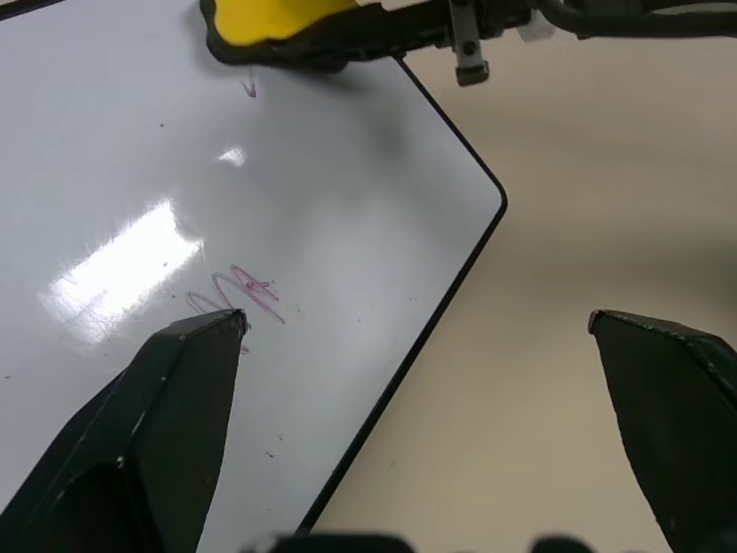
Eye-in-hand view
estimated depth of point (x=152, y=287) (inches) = 7
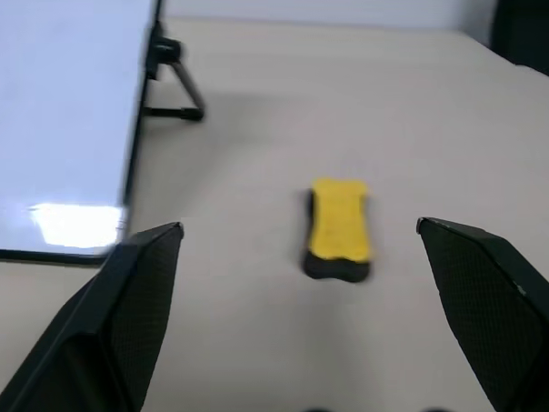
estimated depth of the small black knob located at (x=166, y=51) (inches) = 8
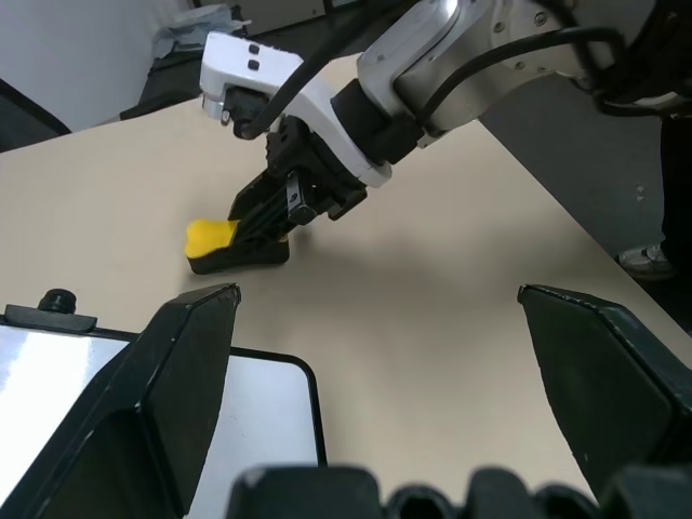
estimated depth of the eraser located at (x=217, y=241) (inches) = 12
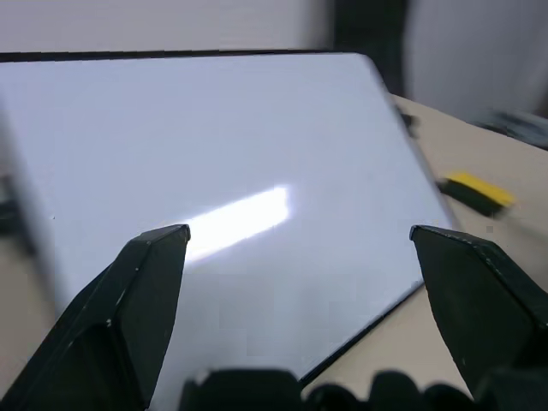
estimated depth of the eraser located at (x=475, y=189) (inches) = 15
